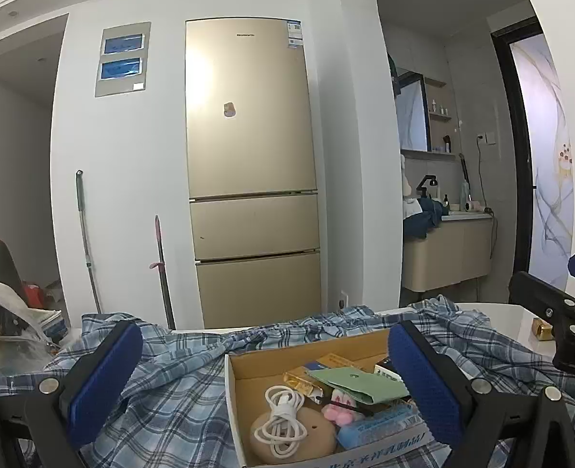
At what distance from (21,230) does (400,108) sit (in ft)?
12.24

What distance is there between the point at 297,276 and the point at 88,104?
1.55 metres

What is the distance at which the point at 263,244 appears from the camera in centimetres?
119.8

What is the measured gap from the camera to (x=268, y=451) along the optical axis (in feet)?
0.65

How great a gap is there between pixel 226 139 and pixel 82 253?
3.713 feet

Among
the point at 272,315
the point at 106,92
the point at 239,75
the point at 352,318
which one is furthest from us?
the point at 106,92

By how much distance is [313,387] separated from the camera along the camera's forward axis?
282mm

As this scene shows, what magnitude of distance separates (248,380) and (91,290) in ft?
5.28

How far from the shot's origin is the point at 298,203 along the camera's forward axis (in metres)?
1.21

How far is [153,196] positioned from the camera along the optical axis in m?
1.52

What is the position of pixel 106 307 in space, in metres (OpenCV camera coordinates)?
(-1.089, 0.450, 1.509)

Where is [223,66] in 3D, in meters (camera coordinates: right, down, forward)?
(-0.255, -0.694, 1.065)

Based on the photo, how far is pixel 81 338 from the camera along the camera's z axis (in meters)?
0.33

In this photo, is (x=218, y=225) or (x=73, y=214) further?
(x=73, y=214)

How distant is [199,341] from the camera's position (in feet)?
1.42

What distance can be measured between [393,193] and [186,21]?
50.21 inches

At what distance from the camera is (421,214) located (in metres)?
1.43

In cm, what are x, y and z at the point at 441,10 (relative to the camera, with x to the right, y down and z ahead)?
(117.2, -163.2, 149.2)

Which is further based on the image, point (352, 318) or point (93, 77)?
point (93, 77)

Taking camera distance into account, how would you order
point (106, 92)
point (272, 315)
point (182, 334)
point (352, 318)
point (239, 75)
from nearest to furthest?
point (182, 334) < point (352, 318) < point (239, 75) < point (272, 315) < point (106, 92)

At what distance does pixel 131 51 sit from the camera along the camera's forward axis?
1365 millimetres

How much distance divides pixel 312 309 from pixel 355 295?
34.1cm

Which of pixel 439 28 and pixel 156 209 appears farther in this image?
pixel 439 28
